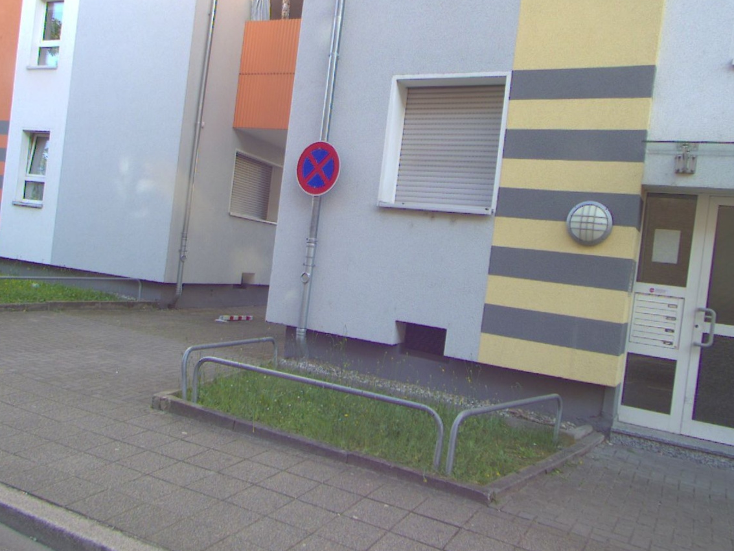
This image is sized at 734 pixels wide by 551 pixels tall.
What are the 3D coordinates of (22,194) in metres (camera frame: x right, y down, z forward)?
(-7.39, -1.68, 13.21)

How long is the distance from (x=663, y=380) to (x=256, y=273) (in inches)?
397

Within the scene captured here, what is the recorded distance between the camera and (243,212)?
14411 mm

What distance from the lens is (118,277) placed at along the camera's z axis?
39.9 ft

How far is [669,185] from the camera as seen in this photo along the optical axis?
5820mm

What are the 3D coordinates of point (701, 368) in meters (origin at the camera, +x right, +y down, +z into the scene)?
(2.99, 0.80, 5.97)

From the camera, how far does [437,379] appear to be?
22.1ft

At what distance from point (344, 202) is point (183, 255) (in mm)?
5717

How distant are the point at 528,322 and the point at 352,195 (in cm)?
230

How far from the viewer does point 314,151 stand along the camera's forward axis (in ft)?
23.4

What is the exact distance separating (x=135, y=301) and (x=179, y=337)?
2.97 meters

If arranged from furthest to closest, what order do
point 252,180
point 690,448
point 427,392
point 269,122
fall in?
1. point 252,180
2. point 269,122
3. point 427,392
4. point 690,448

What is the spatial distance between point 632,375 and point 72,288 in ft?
30.3

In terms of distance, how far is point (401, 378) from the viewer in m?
6.95

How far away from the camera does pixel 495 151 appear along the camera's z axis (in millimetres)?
6698

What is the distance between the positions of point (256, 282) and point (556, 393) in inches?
377

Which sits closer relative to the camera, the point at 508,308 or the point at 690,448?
the point at 690,448

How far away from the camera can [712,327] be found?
19.6 ft

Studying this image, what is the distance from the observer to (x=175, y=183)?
11.6 m

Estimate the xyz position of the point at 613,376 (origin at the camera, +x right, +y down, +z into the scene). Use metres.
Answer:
(2.20, 0.87, 5.88)

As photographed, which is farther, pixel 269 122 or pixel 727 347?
pixel 269 122

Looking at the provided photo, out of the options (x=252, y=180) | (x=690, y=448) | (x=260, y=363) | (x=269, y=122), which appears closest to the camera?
(x=690, y=448)

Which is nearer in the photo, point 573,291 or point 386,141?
point 573,291
